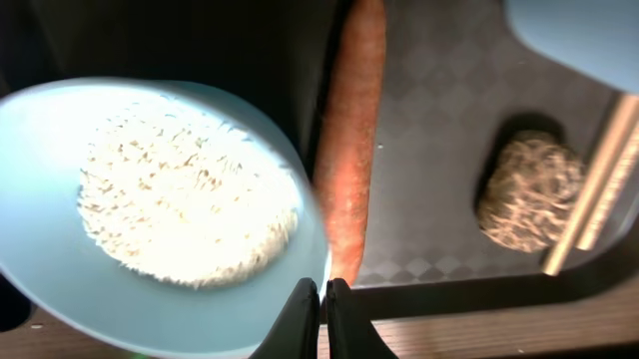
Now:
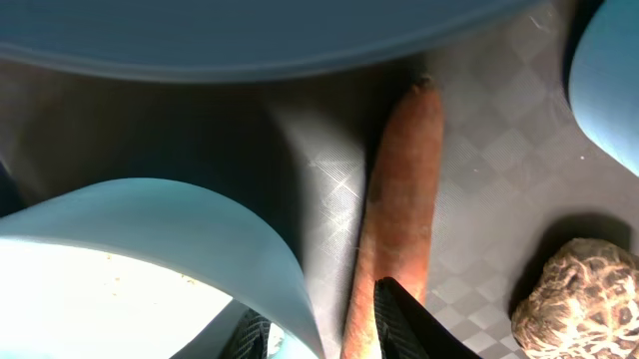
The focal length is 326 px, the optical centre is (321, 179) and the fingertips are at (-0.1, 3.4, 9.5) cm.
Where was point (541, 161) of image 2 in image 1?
[491, 66]
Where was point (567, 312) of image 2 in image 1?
[513, 186]
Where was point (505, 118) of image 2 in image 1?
[459, 31]
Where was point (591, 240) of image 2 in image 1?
[532, 130]
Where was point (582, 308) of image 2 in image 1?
[523, 180]
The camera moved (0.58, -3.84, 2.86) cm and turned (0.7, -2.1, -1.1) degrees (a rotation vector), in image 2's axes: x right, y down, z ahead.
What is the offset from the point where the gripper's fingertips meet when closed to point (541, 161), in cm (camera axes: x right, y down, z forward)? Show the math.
Match in image 1: (491, 66)
Lens distortion: small
Corrected for the turn = (491, 66) rotated by (-0.7, 2.1, 1.1) degrees = (508, 72)
Shift in y = 72 - 161 = -89 px
Pixels from centre = 72 - 179 = -107 px
Depth = (focal length · move down - pixels from centre · move ahead) / shift = (326 · (-3.84) - (-107) · 2.86) / (-89) = (-1251.84 - (-306.02)) / (-89) = -945.82 / (-89) = 10.6 cm
Right of the camera = (x - centre x) · depth / focal length = (541 - 321) · 10.6 / 326 = 7.2 cm
Down from the camera = (y - centre y) · depth / focal length = (161 - 179) · 10.6 / 326 = -0.6 cm
Offset = (right, down, depth) - fingertips = (7.2, -0.6, 10.6) - (-0.1, 3.4, 9.5) = (7.3, -4.0, 1.1) cm
Between the fingers? no
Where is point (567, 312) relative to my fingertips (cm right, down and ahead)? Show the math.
Match in image 1: (513, 186)
Lens distortion: small
Corrected for the turn = (513, 186) rotated by (-0.7, 2.1, 1.1) degrees = (529, 194)
Shift in y = 194 - 312 = -118 px
Pixels from centre = 194 - 179 = 15 px
Depth = (focal length · move down - pixels from centre · move ahead) / shift = (326 · (-3.84) - 15 · 2.86) / (-118) = (-1251.84 - 42.9) / (-118) = -1294.74 / (-118) = 11.0 cm
Right of the camera ≈ 8.5 cm
Down from the camera ≈ 4.5 cm
Offset = (right, down, depth) - fingertips = (8.5, 4.5, 11.0) - (-0.1, 3.4, 9.5) = (8.6, 1.1, 1.5) cm
Between the fingers? no
